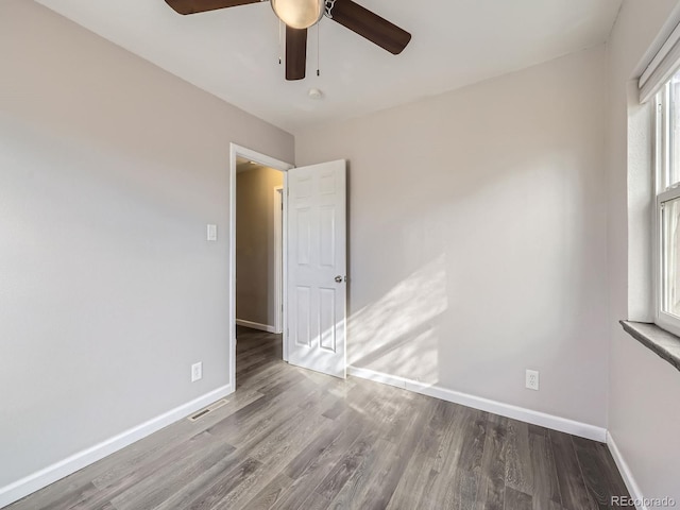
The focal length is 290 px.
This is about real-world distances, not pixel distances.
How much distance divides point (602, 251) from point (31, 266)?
10.4 ft

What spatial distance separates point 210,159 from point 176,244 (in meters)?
0.73

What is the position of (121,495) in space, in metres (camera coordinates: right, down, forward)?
(-1.08, 1.19, 1.46)

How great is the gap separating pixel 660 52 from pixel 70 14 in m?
2.83

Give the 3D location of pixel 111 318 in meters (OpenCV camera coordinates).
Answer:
(-1.38, 0.38, 1.77)

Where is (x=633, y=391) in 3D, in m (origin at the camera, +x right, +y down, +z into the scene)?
(1.41, 0.66, 1.42)

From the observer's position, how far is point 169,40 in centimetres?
178

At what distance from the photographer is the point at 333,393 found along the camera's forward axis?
2.47 metres

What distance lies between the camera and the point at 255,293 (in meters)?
4.47

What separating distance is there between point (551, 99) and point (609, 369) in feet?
5.71

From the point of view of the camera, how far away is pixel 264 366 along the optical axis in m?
3.05

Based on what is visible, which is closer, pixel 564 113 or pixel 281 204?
pixel 564 113

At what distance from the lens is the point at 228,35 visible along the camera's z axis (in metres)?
1.73

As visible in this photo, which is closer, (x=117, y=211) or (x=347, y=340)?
(x=117, y=211)

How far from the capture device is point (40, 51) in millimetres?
1510

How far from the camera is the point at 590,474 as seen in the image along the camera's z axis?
1.55m

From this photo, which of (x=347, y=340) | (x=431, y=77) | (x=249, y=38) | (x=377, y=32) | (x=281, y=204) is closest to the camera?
(x=377, y=32)

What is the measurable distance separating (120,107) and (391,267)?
2.21m

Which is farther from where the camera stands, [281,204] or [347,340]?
[281,204]

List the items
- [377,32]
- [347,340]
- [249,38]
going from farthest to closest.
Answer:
[347,340] > [249,38] > [377,32]

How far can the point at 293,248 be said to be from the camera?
3072 millimetres

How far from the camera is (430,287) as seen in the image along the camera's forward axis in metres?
2.40

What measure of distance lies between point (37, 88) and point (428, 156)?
244cm
